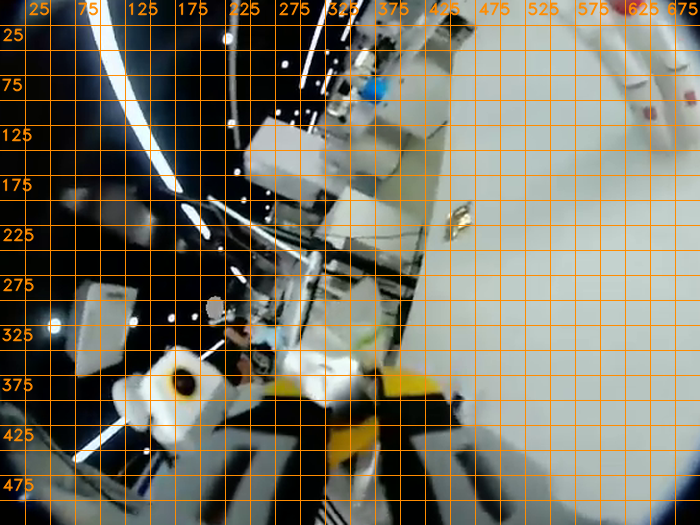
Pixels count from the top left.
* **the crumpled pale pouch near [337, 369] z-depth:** 9 centimetres
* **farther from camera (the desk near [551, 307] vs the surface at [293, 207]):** The surface at [293, 207]
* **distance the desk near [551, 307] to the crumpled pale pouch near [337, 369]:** 22 centimetres
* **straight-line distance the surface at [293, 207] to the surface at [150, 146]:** 362 centimetres
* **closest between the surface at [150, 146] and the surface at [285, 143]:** The surface at [150, 146]
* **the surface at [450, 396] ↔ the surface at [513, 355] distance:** 10 centimetres
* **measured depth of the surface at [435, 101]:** 210 centimetres
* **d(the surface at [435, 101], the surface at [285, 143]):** 283 centimetres
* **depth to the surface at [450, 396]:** 27 centimetres
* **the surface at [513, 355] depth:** 21 centimetres
